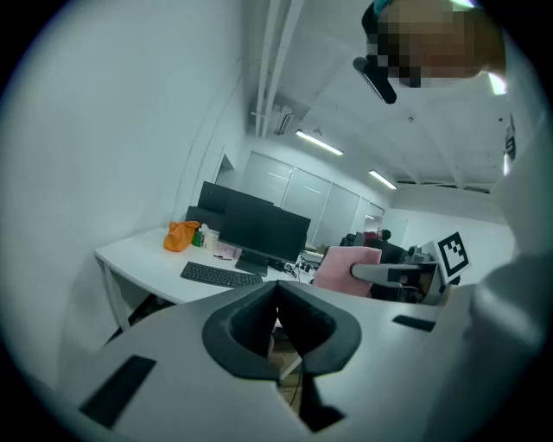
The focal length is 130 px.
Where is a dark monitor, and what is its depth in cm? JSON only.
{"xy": [265, 230], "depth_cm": 81.8}
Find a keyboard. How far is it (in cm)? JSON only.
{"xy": [196, 272], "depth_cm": 55.2}
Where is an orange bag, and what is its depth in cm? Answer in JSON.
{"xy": [179, 236], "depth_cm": 66.5}
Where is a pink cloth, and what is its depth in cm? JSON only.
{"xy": [333, 275], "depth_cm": 20.5}
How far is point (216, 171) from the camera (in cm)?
187.0
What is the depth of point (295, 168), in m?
3.347
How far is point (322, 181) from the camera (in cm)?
353.2
